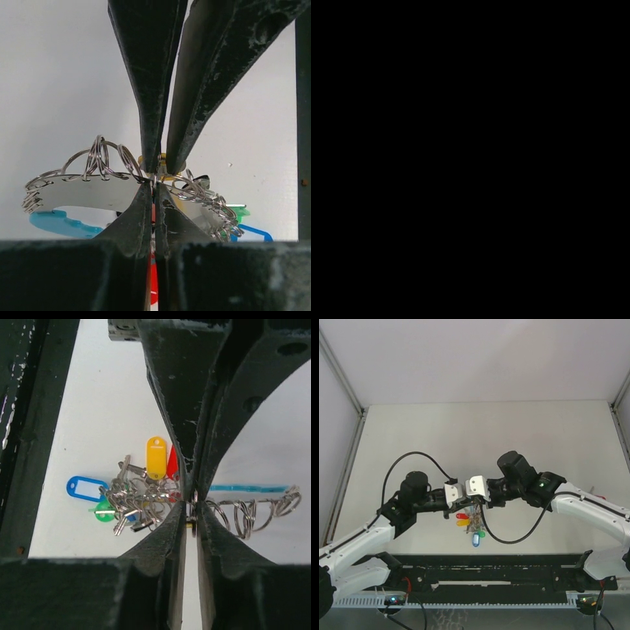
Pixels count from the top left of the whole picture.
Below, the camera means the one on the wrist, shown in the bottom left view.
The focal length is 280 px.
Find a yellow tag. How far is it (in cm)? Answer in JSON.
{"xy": [157, 455], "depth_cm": 31.6}
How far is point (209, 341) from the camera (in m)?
0.070
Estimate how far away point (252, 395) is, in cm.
9.8
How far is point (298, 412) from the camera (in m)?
0.381
